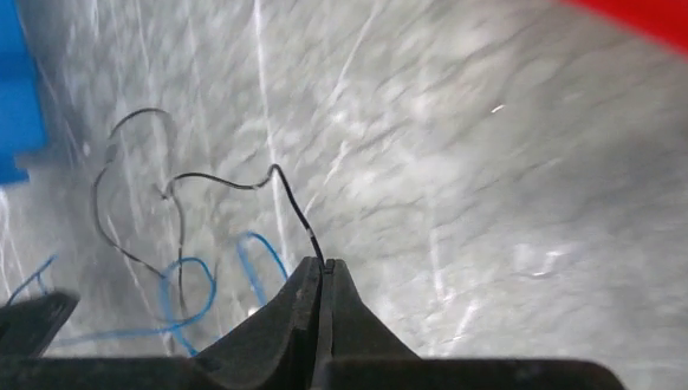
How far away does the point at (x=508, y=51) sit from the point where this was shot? 6.7 inches
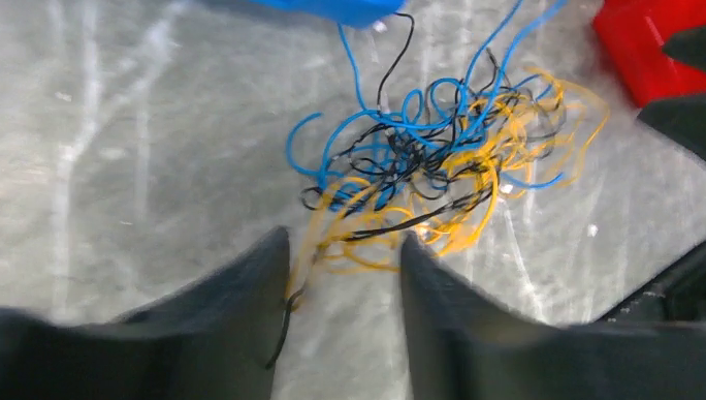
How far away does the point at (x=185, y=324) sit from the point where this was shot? 2.9 inches
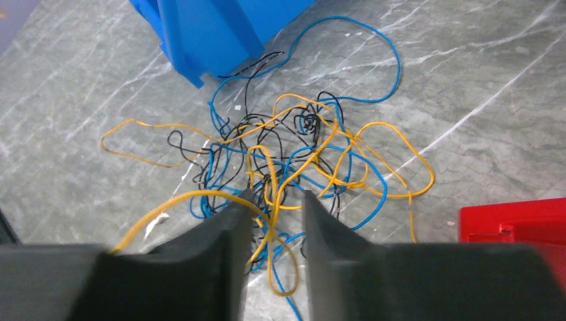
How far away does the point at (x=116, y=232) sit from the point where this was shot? 11.2 inches
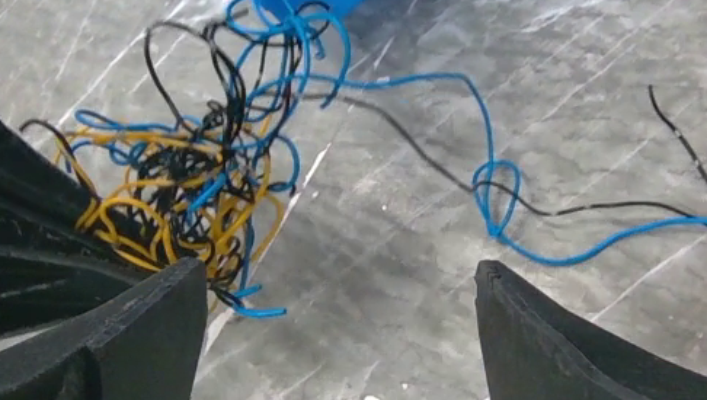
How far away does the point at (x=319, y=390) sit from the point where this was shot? 10.6 inches
